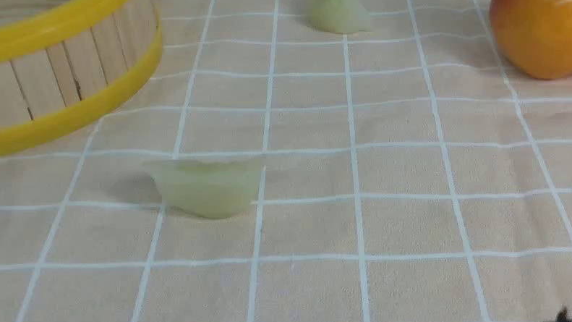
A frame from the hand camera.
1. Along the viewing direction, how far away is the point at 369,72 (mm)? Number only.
422
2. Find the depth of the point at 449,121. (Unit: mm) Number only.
375
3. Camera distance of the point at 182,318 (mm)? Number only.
276
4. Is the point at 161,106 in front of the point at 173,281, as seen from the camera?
No
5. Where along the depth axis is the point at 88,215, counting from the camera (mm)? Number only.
331
